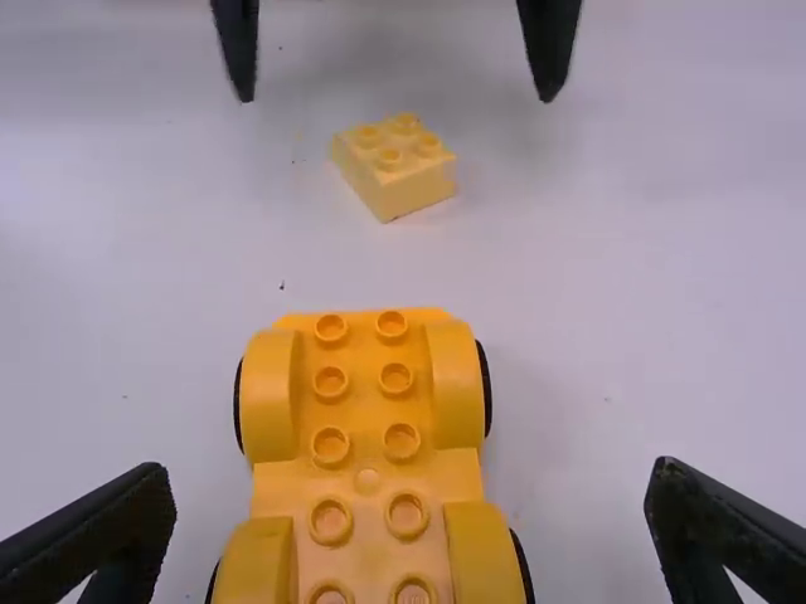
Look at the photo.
[request] In the approach direction, what's the distance between the fingertips and the studded yellow plastic block at <396, 162> in centimeters?
[reply] 11.5 cm
[request] Up-down offset from the TCP line to the studded yellow plastic block at <396, 162>, per the wrist camera in centimeters?
[reply] 4.2 cm up
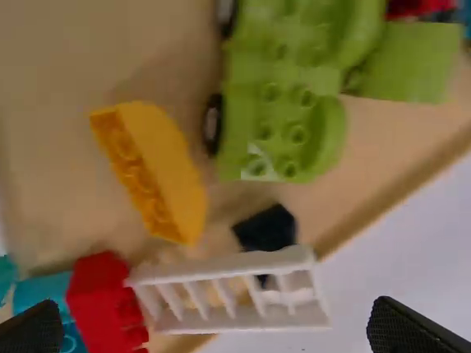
[request] In the approach direction, what's the distance between the fingertips and the wooden tray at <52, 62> in centimeters?
[reply] 8.1 cm
[request] Up-down offset from the TCP line to the curved yellow block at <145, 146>, per the wrist camera in centimeters?
[reply] 3.4 cm up
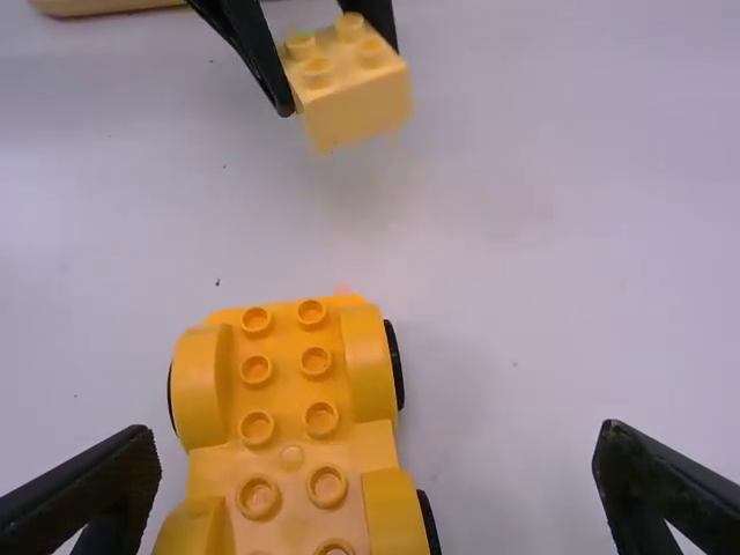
[request] In the approach direction, what's the distance between the fingertips and the yellow block at <350, 83> in centimeters?
[reply] 7.2 cm
[request] Up-down offset from the TCP line to the black wheel at <386, 323>, per the wrist camera in centimeters?
[reply] 0.6 cm up
